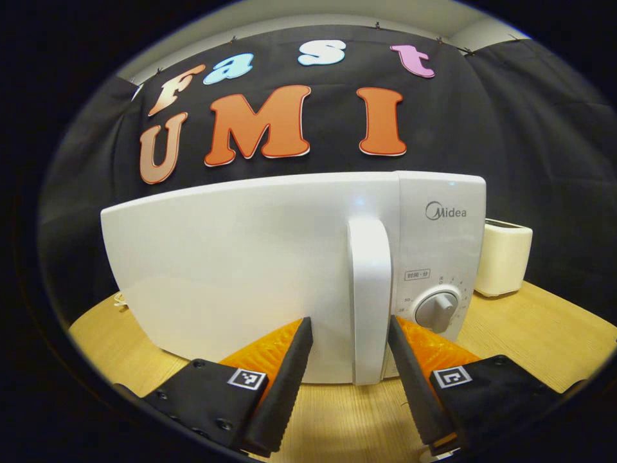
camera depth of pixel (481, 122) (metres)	0.44
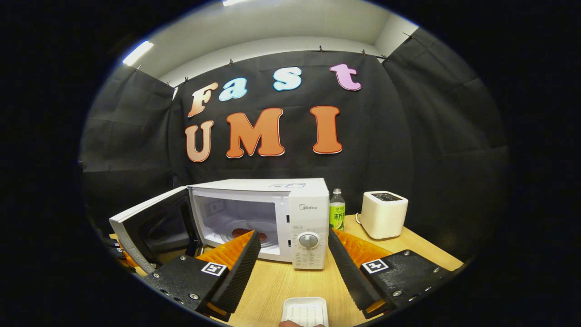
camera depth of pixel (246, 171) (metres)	0.77
